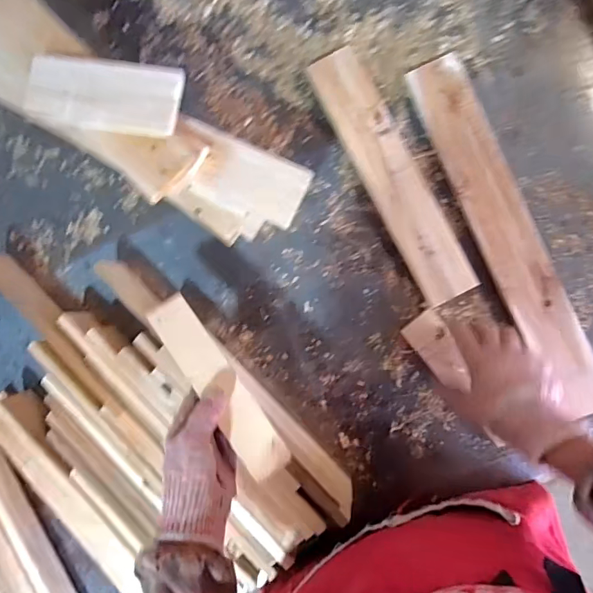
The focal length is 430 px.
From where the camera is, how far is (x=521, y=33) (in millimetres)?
570

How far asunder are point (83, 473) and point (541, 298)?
24.82 inches

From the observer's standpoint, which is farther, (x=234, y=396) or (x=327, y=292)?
(x=327, y=292)

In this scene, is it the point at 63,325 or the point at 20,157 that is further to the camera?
the point at 20,157

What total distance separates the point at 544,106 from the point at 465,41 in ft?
0.45

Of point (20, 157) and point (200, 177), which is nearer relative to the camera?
point (200, 177)

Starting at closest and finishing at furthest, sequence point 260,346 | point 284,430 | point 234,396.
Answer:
point 234,396, point 284,430, point 260,346

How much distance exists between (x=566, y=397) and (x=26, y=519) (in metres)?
0.74

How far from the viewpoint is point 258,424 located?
447 millimetres

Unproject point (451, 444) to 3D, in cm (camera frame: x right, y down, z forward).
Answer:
(20.5, 19.5, 57.3)

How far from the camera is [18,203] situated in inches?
24.90

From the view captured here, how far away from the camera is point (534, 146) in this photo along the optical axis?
592mm

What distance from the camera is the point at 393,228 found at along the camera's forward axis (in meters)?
0.58

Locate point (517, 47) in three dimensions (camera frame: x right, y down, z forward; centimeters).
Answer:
(29.1, -32.8, 57.1)

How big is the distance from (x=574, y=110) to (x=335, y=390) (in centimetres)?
48.6

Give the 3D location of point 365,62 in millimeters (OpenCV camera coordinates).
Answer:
(94, -316, 587)

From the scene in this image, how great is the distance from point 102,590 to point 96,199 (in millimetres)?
546

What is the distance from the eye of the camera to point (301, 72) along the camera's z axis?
1.971 ft

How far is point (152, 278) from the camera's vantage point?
620mm

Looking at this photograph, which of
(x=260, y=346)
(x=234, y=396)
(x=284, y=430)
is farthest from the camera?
(x=260, y=346)

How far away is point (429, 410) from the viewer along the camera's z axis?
57.6 centimetres

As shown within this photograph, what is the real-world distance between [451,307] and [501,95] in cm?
29.7

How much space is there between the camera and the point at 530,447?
41.6cm
